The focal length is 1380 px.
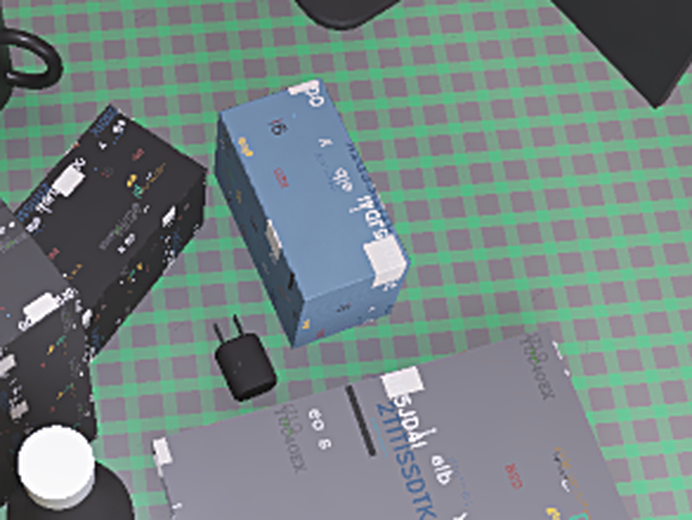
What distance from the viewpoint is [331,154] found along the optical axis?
2.605ft

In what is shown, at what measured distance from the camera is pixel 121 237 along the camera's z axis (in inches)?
29.92

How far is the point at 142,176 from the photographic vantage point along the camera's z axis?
777 millimetres

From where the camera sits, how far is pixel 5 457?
0.697 m

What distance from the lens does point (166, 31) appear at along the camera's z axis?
90.5 cm

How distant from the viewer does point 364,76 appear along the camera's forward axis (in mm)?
908

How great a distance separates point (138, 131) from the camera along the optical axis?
789mm
